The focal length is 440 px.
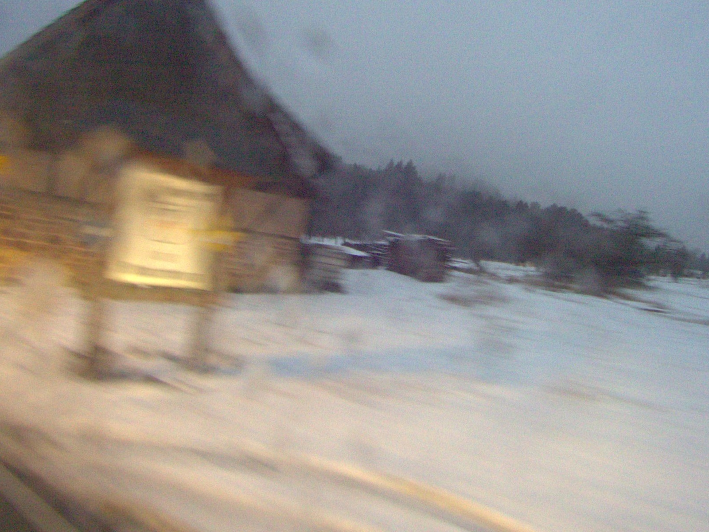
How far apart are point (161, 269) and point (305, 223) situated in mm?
7645

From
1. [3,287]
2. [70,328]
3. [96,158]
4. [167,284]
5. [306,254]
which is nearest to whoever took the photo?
[96,158]

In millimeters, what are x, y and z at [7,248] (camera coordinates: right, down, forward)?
(-7933, -371, 10587)

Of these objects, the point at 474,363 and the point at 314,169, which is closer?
the point at 474,363

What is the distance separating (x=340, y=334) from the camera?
7033 millimetres

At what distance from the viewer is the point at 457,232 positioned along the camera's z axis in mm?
18698

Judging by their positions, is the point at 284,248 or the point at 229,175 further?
the point at 284,248

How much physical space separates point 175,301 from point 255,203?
7.35 meters

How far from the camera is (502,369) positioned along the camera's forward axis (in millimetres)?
5354

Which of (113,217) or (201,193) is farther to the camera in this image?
(201,193)

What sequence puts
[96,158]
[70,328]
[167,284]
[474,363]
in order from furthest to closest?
[70,328] → [474,363] → [167,284] → [96,158]

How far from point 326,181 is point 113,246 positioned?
8.94 m

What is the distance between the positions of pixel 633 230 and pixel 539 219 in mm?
13179

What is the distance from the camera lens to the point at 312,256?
1293 cm

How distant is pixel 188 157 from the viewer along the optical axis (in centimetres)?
491

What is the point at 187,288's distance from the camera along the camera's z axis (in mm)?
5308

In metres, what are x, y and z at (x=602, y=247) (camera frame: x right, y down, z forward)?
(18.98, -1.37, 32.29)

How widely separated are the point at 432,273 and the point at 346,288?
180 inches

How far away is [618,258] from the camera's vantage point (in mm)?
35020

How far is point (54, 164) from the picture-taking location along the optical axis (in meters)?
11.1

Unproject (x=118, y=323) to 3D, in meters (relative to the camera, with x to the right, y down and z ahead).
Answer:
(-3.78, 0.90, 7.24)

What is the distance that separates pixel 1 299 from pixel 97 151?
6.42 metres

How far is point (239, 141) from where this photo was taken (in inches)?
213
